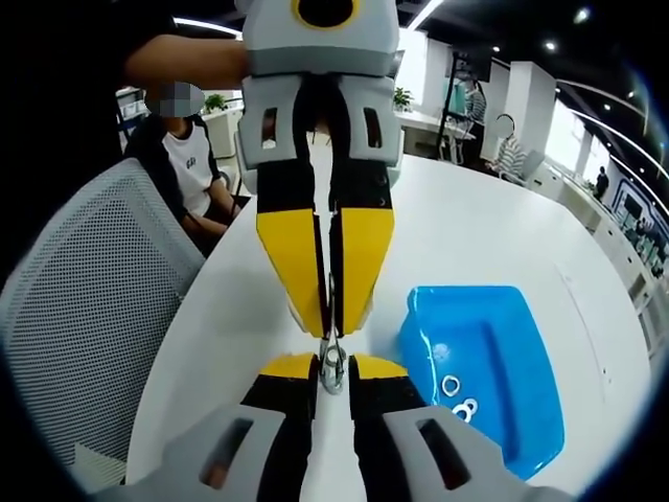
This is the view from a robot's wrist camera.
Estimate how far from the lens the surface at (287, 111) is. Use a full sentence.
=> From the look of it, the surface at (287, 111) is 0.084 m from the camera.
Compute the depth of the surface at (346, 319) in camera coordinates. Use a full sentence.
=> From where the picture was taken, the surface at (346, 319) is about 0.078 m away.
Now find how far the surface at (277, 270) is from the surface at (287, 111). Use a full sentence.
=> As the crow flies, the surface at (287, 111) to the surface at (277, 270) is 0.072 m.
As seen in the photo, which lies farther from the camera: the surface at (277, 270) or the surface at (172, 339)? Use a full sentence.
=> Of the surface at (277, 270) and the surface at (172, 339), the one farther from the camera is the surface at (172, 339).
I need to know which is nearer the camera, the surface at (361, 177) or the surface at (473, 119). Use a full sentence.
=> Between the surface at (361, 177) and the surface at (473, 119), the lens is nearest to the surface at (361, 177).
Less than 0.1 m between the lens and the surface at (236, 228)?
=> no
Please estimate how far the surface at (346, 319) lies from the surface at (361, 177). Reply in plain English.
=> Straight-line distance, the surface at (346, 319) to the surface at (361, 177): 0.055 m.
